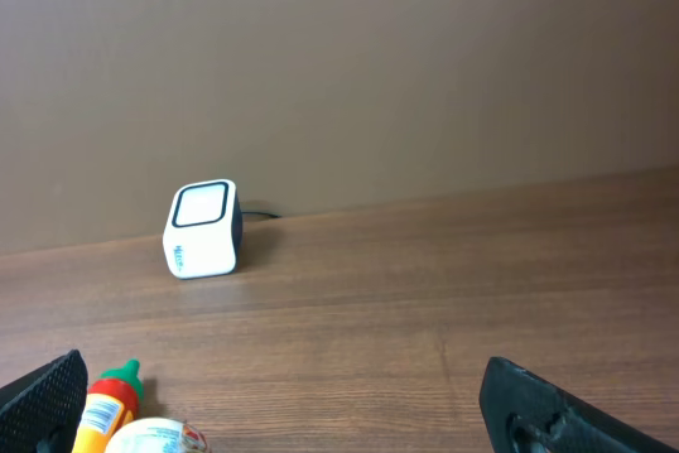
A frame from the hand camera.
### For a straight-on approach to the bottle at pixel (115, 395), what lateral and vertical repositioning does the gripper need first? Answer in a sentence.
That's 129 mm left and 174 mm down.

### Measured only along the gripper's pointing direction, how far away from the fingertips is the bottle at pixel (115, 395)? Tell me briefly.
154 mm forward.

